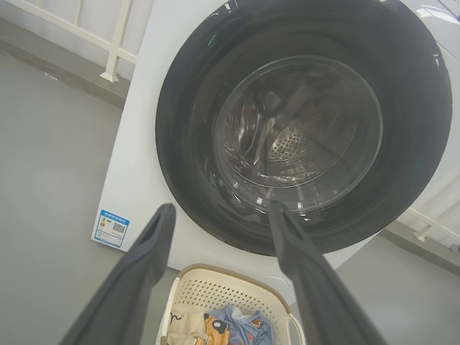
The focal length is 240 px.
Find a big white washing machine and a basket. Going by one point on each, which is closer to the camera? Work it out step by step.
Big white washing machine: at (287, 106), depth ≈ 42.5 cm
Basket: at (208, 288), depth ≈ 54.4 cm
Compare the depths: 42.5 < 54.4
Answer: big white washing machine
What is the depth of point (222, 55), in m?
0.327
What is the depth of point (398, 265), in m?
1.226
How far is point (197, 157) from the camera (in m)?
0.412
